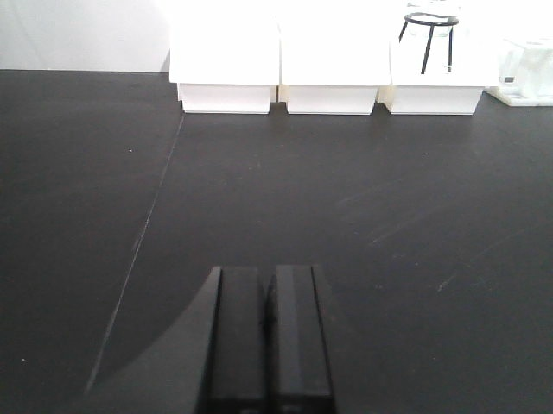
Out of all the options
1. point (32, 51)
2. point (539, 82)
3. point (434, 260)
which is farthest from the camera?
point (32, 51)

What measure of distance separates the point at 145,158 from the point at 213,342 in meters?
0.451

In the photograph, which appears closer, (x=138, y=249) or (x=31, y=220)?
(x=138, y=249)

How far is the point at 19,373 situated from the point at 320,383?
262 mm

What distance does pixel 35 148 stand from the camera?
0.520m

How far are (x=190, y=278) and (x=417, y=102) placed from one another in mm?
462

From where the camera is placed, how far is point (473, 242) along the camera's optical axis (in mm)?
387

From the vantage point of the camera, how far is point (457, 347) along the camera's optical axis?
289mm

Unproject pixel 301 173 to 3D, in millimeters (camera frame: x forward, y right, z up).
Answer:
(488, 42, 16)

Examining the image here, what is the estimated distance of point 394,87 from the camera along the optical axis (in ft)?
2.058

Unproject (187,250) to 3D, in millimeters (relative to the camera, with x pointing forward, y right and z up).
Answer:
(367, -67, -54)

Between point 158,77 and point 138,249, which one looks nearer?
point 138,249

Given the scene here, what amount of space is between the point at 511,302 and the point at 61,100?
643mm

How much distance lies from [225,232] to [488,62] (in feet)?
1.600

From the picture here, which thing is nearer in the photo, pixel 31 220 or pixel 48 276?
pixel 48 276

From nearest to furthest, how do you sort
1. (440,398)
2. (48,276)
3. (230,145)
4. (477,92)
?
(440,398) < (48,276) < (230,145) < (477,92)

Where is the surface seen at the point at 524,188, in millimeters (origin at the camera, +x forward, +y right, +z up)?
(473, 286, -1)

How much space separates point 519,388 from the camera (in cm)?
26.3

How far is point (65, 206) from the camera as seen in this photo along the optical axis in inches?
16.46

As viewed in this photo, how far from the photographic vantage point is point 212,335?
84mm

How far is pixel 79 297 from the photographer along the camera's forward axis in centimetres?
31.8

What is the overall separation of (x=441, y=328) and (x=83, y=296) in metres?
0.260

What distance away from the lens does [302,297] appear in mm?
96
